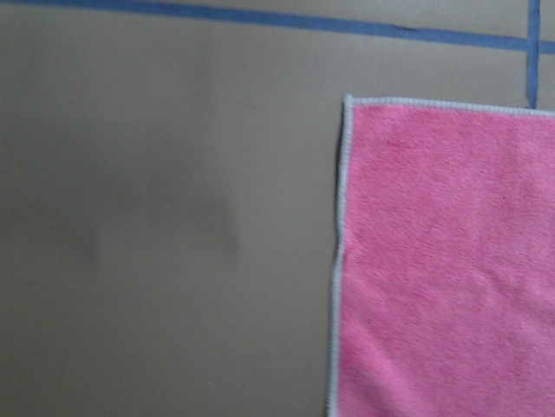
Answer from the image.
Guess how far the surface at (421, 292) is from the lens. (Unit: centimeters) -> 28.9 centimeters
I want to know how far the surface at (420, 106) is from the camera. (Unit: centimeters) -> 29.4 centimeters
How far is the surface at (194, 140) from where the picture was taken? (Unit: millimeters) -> 278 millimeters
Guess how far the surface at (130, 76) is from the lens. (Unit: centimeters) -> 27.4 centimeters
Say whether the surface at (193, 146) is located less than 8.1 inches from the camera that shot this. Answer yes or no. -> No
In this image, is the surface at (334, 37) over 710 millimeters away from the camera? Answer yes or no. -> No
